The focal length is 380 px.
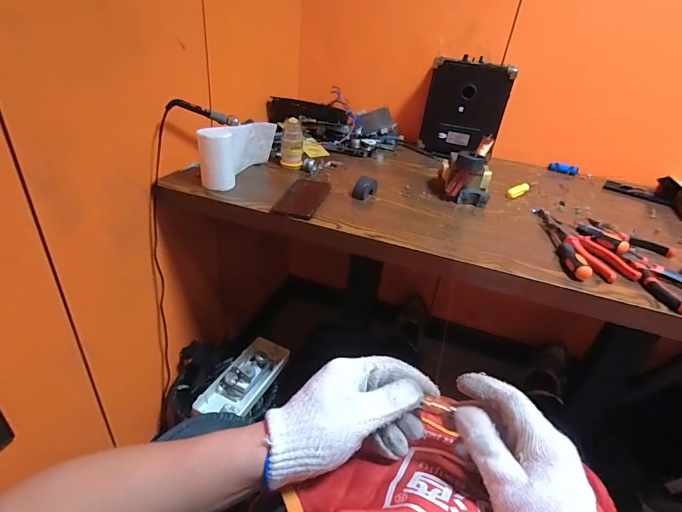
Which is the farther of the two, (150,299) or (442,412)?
(150,299)

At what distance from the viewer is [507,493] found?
0.28m

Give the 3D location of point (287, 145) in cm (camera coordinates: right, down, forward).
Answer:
(-11.7, -24.1, 82.2)

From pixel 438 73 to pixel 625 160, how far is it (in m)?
0.58

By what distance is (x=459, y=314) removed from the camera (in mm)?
1360

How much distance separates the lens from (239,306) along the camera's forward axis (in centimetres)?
114.6

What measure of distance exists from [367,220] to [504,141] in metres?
0.67

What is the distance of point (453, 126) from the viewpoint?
3.336 feet

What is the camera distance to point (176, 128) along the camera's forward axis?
69.2 centimetres

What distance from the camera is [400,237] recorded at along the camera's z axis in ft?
2.13

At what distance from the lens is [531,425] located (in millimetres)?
298

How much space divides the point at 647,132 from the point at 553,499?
1.10 m

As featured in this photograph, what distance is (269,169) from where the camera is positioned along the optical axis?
0.84 m

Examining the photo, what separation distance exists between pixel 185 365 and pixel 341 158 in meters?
0.68

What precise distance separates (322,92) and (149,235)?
26.93 inches

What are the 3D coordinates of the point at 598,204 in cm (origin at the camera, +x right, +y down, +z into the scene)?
(57.9, -11.6, 84.9)

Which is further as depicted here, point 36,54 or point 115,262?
point 115,262

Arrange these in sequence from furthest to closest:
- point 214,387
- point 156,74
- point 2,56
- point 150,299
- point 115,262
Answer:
point 214,387 → point 150,299 → point 115,262 → point 156,74 → point 2,56

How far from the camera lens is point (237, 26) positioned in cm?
81.2

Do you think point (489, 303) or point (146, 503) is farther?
point (489, 303)

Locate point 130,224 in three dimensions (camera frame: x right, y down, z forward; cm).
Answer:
(-39.4, -5.9, 71.0)

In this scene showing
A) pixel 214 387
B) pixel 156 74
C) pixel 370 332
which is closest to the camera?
pixel 156 74

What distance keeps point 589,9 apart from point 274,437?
3.793 feet
